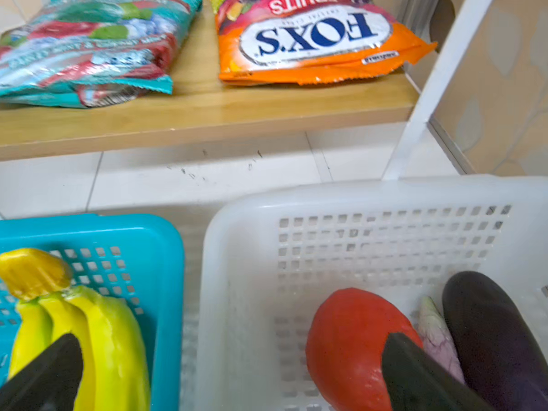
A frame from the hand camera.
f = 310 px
Q1. Quick sanity check: the spot at (542, 196) more than 9.8 centimeters out from the camera? Yes or no?
A1. Yes

Q2. By what amount is the spot at (457, 126) deeper than the spot at (403, 215) in cm?
A2. 23 centimeters

Q3. What depth does the camera see the spot at (331, 40) at in cm?
A3. 19 centimeters

Q4. From the spot at (331, 40), how far is the spot at (403, 215) in cm?
A4. 13 centimeters

Q5. If I drew a straight line from the spot at (378, 34) to the spot at (265, 333), how long would it be in cm?
A5. 21 centimeters

Q6. What is the depth value of the spot at (265, 333) in cm?
A6. 25 centimeters

Q7. How far from the camera would you say the spot at (336, 299) is in cm?
A7. 22 centimeters

Q8. Is the spot at (378, 34) less than 36 centimeters from the camera? Yes or no?
A8. Yes

